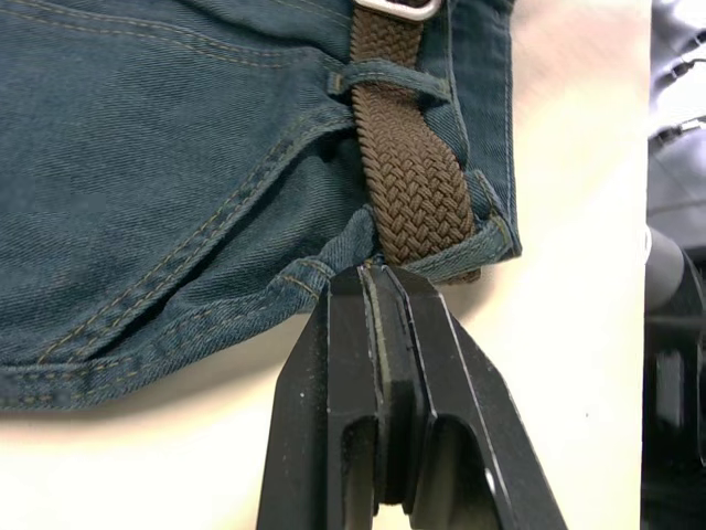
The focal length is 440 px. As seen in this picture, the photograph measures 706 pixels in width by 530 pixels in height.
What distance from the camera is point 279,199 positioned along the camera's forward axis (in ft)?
0.456

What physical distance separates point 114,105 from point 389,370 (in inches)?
5.80

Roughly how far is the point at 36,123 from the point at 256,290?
0.320 feet

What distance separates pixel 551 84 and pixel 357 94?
139 millimetres

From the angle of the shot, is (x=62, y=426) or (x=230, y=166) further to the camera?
(x=230, y=166)

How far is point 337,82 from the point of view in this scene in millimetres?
161

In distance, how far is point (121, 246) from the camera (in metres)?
0.134

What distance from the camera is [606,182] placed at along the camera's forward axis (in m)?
0.209

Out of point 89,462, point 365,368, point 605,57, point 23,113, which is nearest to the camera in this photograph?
point 365,368

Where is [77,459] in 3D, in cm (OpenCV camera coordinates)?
(-7.5, 5.5, 11.7)

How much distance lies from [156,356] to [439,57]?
0.153 m

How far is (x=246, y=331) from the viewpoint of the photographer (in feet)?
0.397

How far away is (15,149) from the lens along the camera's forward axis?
0.459ft

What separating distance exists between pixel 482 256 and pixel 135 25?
0.156 meters

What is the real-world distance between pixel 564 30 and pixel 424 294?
0.840ft

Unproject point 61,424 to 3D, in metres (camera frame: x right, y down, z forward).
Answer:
(-0.080, 0.045, 0.119)

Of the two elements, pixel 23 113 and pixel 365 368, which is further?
pixel 23 113

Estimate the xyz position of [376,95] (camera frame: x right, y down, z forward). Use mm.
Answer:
(10, -60, 156)

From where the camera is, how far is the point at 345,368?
0.061m

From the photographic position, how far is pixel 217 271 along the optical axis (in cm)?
12.7

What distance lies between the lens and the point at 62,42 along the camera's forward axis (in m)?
0.159

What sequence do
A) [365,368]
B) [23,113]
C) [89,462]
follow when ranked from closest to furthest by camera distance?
[365,368]
[89,462]
[23,113]

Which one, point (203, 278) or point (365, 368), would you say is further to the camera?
point (203, 278)
